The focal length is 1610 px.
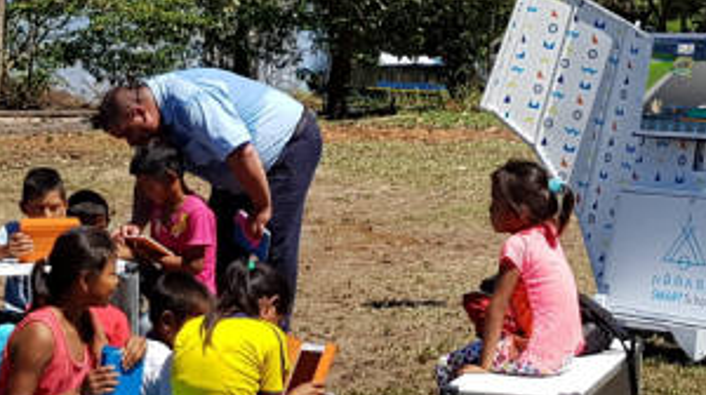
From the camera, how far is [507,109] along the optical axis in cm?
909

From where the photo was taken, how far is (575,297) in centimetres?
603

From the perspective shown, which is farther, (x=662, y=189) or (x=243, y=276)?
(x=662, y=189)

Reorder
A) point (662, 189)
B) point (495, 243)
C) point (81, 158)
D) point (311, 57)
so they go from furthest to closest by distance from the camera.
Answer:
point (311, 57)
point (81, 158)
point (495, 243)
point (662, 189)

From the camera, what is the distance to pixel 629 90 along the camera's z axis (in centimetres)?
891

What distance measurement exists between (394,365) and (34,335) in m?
3.12

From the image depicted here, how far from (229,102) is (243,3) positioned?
1933 centimetres

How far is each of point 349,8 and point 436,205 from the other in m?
11.5

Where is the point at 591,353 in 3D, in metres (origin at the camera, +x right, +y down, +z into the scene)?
(0.93, 0.61, 6.21)

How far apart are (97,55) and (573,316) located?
19.8 metres

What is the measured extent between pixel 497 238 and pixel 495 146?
747cm

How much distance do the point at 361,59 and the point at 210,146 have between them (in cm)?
2092

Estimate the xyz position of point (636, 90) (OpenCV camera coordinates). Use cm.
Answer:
(158, -60, 887)

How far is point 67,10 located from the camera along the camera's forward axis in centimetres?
2460

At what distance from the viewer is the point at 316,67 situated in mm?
29239

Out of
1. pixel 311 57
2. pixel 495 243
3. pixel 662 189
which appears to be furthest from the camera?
pixel 311 57

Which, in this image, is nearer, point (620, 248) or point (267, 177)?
point (267, 177)

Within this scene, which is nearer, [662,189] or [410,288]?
[662,189]

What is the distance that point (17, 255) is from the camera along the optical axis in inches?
295

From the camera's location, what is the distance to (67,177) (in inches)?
688

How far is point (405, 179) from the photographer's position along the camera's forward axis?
1722 cm

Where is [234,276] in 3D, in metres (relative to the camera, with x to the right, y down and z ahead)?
(-0.42, 0.28, 5.81)

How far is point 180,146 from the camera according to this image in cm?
701
